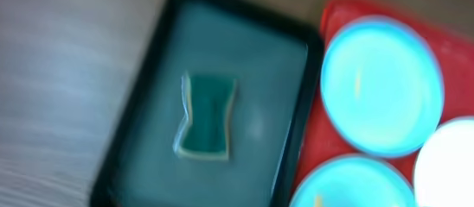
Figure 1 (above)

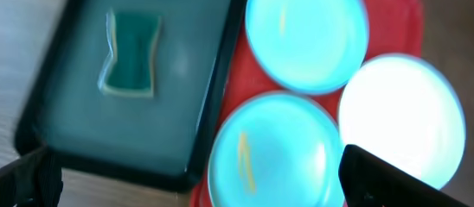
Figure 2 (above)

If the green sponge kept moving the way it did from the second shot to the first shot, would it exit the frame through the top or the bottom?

The bottom

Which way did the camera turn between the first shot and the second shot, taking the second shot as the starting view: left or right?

Left

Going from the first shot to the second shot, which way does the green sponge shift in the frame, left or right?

Left

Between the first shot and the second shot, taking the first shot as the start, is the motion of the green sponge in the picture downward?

No

